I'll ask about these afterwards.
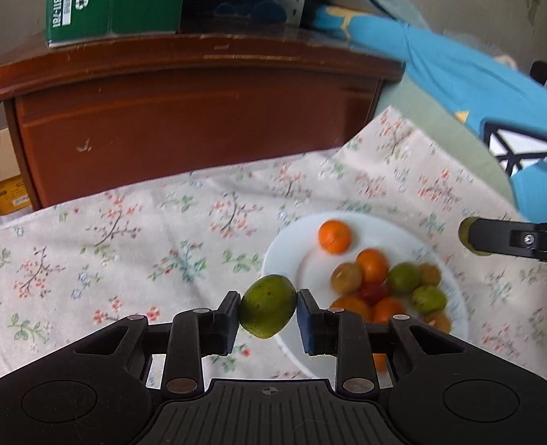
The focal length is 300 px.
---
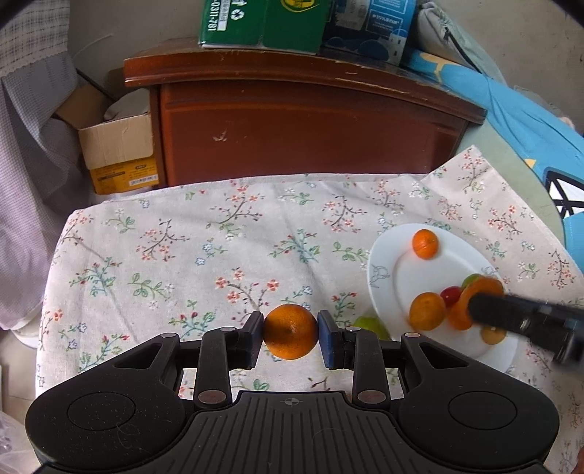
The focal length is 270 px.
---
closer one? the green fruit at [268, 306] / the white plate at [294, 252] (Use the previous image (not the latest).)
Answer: green fruit
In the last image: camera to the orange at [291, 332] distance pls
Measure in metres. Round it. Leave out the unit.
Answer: 0.14
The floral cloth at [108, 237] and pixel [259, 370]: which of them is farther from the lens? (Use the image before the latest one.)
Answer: floral cloth at [108, 237]
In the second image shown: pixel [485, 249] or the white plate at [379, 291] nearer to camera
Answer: white plate at [379, 291]
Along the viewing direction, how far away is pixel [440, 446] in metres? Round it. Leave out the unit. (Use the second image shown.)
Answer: 0.04
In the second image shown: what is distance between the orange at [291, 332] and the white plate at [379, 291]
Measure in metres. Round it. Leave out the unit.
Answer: 0.12
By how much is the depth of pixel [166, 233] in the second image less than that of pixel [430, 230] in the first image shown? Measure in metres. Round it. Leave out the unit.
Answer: 0.09
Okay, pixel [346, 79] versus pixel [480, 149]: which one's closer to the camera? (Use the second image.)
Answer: pixel [346, 79]
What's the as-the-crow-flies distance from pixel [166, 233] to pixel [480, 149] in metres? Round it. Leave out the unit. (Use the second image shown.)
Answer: 0.47
